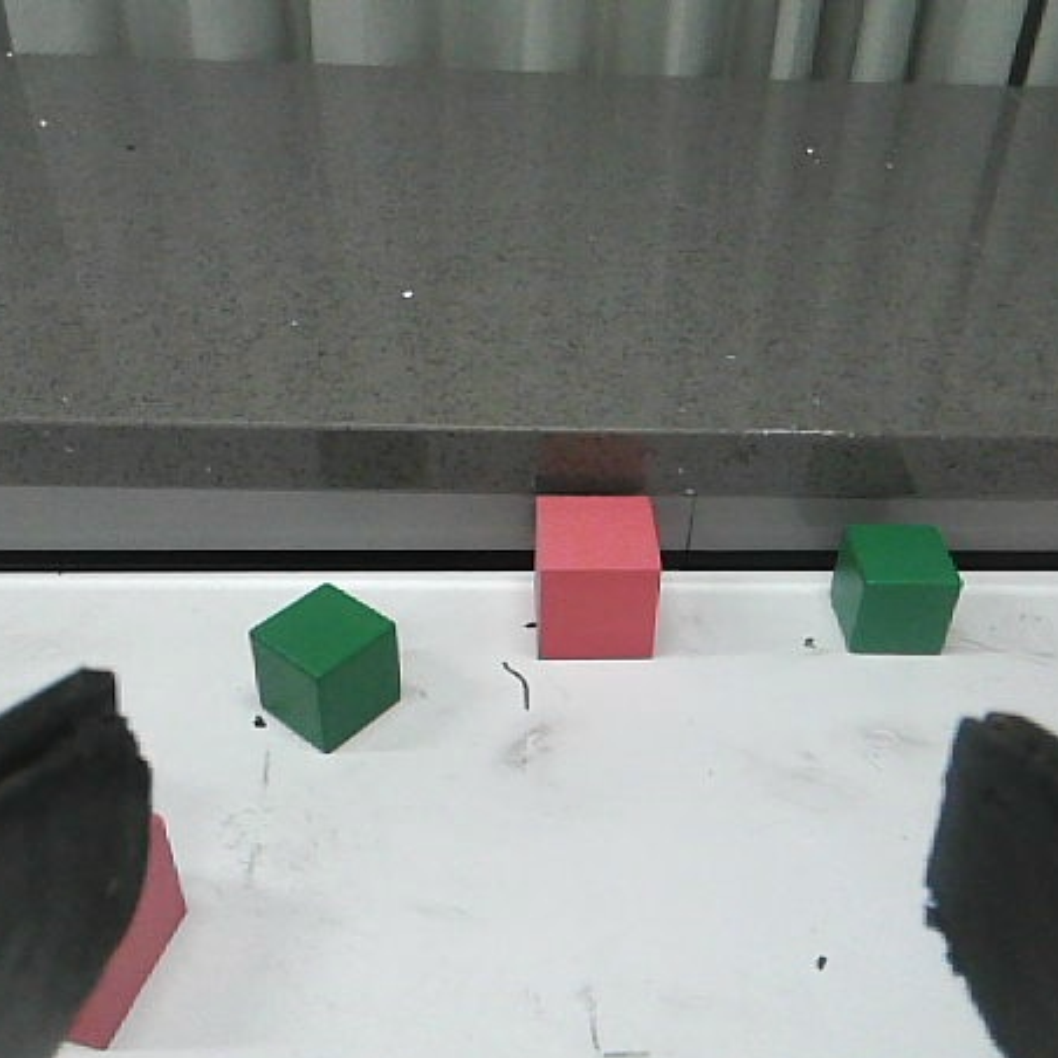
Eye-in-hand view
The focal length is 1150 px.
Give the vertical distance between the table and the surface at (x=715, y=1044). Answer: Its height is 0.0 centimetres.
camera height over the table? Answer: The camera is at 40.1 centimetres.
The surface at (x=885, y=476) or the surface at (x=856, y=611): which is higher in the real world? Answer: It's the surface at (x=885, y=476).
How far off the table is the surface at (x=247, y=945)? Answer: Its height is 0.0 centimetres.
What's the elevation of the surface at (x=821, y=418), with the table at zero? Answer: Its height is 9.3 centimetres.
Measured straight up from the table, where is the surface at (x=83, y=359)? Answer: Its height is 9.5 centimetres.
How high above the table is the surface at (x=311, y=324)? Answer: It's 9.4 centimetres up.
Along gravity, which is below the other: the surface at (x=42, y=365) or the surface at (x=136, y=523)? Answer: It's the surface at (x=136, y=523).
